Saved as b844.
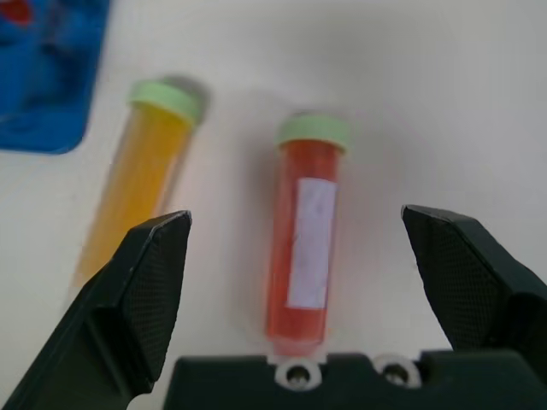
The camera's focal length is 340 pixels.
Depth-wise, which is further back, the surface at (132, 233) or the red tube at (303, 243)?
The red tube at (303, 243)
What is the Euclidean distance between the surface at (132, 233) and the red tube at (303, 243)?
8.4 centimetres
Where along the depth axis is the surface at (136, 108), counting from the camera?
16.7 centimetres
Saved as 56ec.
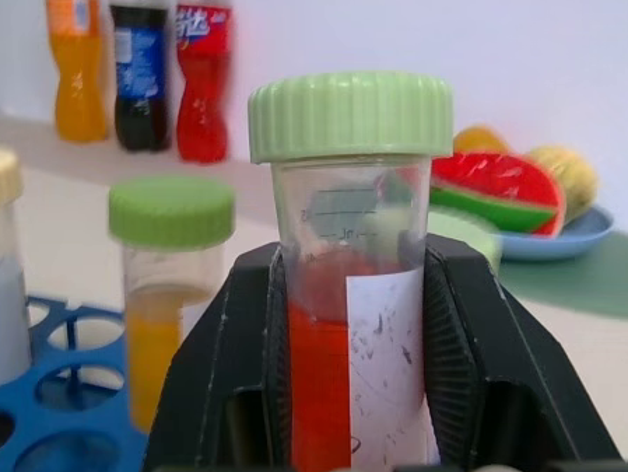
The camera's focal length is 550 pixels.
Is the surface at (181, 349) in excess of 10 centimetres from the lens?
No
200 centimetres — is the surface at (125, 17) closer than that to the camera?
Yes
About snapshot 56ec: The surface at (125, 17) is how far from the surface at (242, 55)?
14.2 centimetres
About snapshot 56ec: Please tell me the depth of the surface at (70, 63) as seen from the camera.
69.1 centimetres
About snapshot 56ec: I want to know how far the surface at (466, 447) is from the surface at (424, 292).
2.8 centimetres
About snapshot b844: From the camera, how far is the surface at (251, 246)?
17.0 centimetres
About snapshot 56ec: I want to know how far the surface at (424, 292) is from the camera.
9.0 centimetres
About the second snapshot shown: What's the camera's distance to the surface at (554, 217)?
43.5 centimetres
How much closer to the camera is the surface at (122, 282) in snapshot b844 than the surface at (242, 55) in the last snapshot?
60.3 centimetres
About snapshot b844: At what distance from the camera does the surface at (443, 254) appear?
8.1 centimetres
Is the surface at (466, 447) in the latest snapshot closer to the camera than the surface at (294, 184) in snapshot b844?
Yes
